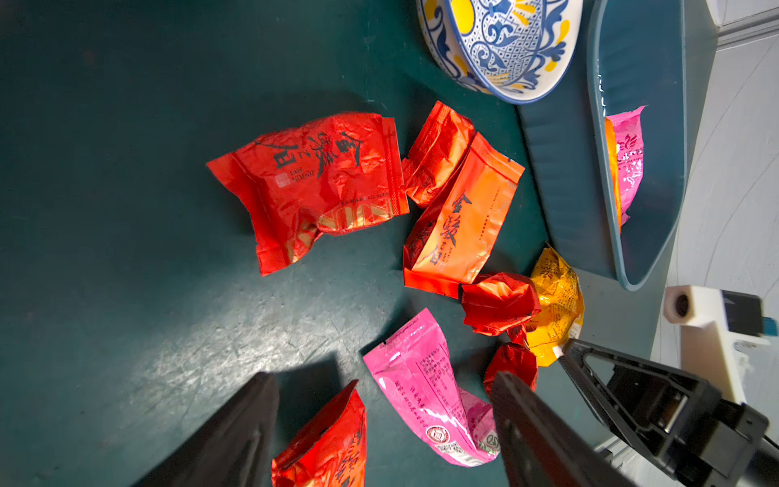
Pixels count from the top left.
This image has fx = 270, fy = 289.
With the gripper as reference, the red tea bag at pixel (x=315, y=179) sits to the left.
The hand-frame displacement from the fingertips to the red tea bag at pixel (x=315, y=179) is 1.3 inches to the left, 2.1 inches up and 2.4 inches forward.
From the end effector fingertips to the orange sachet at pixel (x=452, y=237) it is 4.0 inches.
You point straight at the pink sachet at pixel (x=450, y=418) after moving 1.7 inches to the right and 3.7 inches down.
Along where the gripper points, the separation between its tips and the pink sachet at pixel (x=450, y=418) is 1.9 inches.
